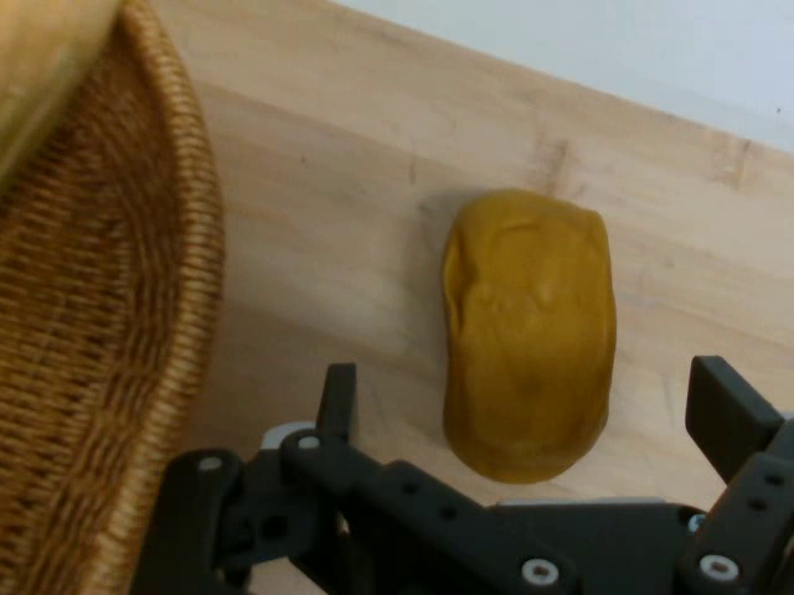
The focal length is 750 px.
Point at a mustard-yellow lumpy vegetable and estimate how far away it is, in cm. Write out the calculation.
Position in the image: (531, 332)
Endpoints: (528, 191), (530, 482)
Size in pixels = sqrt((530 - 528)**2 + (482 - 191)**2) = 291 px
Real size ~ 9.8 cm
Depth = focal length * real size / size in pixels = 750 * 9.8 / 291 = 25.3 cm
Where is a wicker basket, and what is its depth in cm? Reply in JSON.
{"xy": [113, 347], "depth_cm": 26.1}
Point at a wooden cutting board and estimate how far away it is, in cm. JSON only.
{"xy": [371, 185], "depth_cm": 27.9}
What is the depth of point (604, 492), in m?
0.266
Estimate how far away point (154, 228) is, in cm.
26.3
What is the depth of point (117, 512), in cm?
18.6
